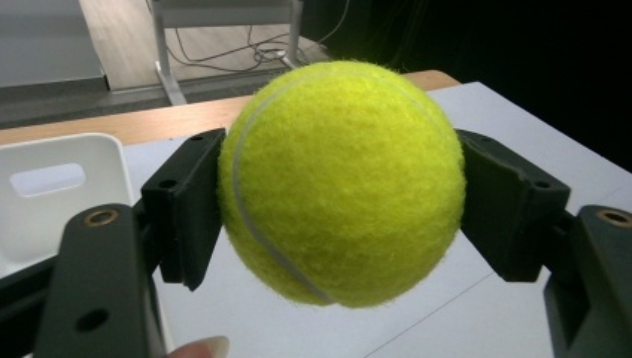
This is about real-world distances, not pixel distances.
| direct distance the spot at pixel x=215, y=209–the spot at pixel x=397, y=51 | 1.744 m |
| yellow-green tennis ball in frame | YES |
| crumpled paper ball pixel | not in frame |
